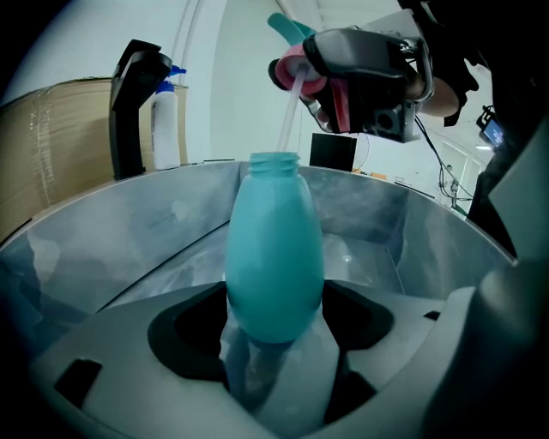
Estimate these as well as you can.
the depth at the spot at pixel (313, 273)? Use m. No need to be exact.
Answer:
0.07 m
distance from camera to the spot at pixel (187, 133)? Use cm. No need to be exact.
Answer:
25 cm
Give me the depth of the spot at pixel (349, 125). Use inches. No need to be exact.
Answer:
5 in
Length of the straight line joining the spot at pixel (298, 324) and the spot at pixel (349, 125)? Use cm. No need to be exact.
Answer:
20 cm
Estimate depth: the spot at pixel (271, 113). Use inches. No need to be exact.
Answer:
36 in
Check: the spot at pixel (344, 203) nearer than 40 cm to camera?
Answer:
yes
